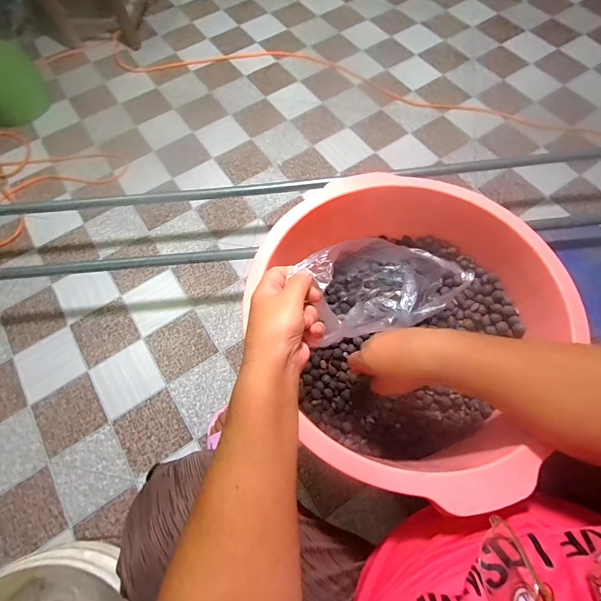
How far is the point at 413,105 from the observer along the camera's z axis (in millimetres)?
1186

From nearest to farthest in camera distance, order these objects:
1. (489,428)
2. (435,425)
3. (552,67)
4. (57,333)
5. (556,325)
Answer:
(556,325) → (489,428) → (435,425) → (57,333) → (552,67)

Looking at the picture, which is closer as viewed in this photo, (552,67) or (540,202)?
(540,202)

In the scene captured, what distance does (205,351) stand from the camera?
89.6 centimetres

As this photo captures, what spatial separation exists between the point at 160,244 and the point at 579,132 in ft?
4.243

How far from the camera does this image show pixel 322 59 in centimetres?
129.3

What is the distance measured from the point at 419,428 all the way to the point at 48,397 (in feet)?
2.730

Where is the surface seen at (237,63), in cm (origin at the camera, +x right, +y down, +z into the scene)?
(-22.5, -84.8, 130.2)

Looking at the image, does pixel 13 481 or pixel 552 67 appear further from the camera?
pixel 552 67

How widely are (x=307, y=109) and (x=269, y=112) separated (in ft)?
0.416

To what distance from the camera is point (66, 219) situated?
40.41 inches

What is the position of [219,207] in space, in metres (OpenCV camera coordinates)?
(-0.235, -0.273, 1.071)

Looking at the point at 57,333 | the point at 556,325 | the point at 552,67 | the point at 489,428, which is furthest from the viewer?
the point at 552,67

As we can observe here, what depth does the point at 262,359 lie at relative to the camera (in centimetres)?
32.1

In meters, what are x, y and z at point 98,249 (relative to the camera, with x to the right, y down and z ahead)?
(-0.561, -0.142, 1.030)

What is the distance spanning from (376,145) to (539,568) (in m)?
1.116

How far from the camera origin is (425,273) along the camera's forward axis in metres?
0.534

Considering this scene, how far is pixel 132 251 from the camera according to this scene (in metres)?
1.027

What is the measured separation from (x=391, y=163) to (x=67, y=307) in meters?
0.967

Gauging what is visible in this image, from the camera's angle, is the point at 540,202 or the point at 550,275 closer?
the point at 550,275

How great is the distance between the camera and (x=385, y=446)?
50.1 centimetres

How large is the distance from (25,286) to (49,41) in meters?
1.032

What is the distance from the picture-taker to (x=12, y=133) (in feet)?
3.893
